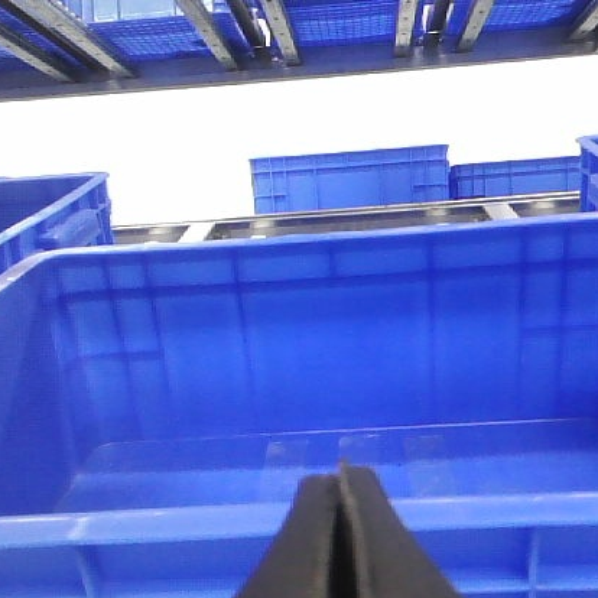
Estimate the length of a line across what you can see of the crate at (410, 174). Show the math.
Real size ~ 41.8 cm
Opposite edges: (253, 187), (446, 172)
Size in pixels = sqrt((446 - 253)**2 + (187 - 172)**2) = 194 px
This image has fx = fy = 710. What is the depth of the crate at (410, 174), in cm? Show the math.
Depth = focal length * real size / size in pixels = 710 * 41.8 / 194 = 153.0 cm
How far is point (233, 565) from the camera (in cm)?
22.4
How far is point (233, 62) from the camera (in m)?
2.005
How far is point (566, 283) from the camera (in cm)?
50.8
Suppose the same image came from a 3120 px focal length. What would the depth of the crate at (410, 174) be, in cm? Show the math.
Depth = focal length * real size / size in pixels = 3120 * 41.8 / 194 = 672.2 cm
